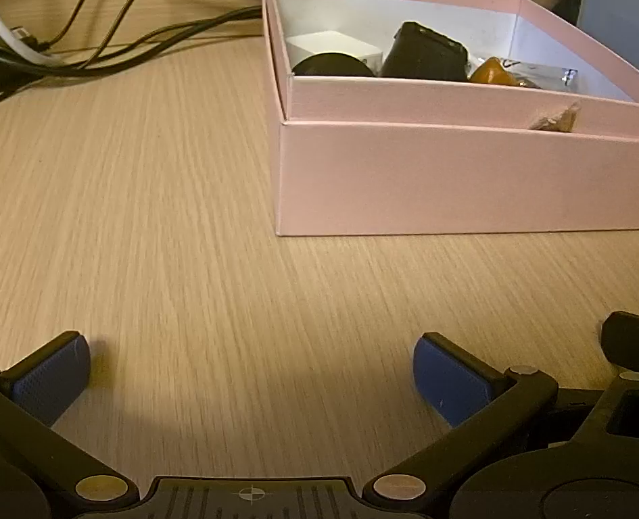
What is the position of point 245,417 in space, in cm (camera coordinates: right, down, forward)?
(-2.1, 4.7, 14.8)

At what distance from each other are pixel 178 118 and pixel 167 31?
0.444ft

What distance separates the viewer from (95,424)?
0.452ft

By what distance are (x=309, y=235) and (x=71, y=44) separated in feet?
0.93

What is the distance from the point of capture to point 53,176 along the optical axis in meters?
0.23

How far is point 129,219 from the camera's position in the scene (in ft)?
0.69

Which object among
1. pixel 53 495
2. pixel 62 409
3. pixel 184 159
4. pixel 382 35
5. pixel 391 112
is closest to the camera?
pixel 53 495

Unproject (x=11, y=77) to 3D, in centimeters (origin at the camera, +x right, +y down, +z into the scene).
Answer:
(-20.9, -12.3, 29.3)

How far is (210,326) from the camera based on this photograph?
0.17 metres

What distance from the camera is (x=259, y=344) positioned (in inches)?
6.67

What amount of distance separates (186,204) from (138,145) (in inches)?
2.38

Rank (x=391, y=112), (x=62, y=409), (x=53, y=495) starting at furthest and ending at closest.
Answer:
(x=391, y=112), (x=62, y=409), (x=53, y=495)

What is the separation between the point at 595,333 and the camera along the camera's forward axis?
0.18m

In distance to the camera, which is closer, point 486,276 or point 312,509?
point 312,509

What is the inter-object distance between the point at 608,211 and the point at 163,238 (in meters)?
0.21

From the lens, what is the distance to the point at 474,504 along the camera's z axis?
6.0 cm

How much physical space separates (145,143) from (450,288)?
0.17 meters

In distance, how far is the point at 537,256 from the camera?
0.22 metres

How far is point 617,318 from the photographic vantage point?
6.37 inches

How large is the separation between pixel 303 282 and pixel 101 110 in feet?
0.60

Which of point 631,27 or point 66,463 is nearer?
point 66,463

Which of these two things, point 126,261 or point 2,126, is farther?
point 2,126

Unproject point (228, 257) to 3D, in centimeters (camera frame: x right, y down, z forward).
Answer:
(-3.5, -0.1, 19.9)
